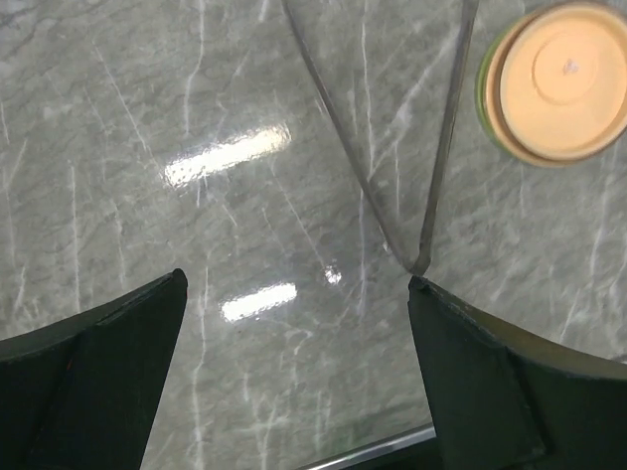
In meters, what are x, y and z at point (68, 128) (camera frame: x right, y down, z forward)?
(-0.192, -0.083, 0.300)

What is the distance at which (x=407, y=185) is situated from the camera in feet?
1.035

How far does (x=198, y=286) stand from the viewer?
0.322 m

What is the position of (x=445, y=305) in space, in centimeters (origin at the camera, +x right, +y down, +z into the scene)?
(3.7, 2.0, 11.0)

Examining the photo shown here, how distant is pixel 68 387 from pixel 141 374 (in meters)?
0.034

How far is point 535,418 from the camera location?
0.212 feet

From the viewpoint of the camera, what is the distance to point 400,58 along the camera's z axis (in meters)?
0.301

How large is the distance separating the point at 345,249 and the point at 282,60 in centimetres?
15.7

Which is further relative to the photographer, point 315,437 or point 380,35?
point 315,437

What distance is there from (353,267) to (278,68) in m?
0.169

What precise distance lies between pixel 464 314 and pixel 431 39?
266 mm

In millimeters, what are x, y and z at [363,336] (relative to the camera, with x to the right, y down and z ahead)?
(43, 87, 333)

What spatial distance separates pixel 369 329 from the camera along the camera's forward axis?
333mm

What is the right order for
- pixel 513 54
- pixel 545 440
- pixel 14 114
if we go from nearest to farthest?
1. pixel 545 440
2. pixel 513 54
3. pixel 14 114

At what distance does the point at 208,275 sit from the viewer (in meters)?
0.321

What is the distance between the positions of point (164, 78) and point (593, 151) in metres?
0.328

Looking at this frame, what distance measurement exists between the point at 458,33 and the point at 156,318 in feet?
0.990

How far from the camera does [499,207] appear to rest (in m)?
0.320

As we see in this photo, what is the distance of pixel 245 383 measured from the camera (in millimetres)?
336

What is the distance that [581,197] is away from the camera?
0.322 meters

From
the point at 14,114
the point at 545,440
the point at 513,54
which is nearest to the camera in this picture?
the point at 545,440

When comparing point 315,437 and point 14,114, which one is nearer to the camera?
point 14,114

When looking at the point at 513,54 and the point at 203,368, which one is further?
the point at 203,368
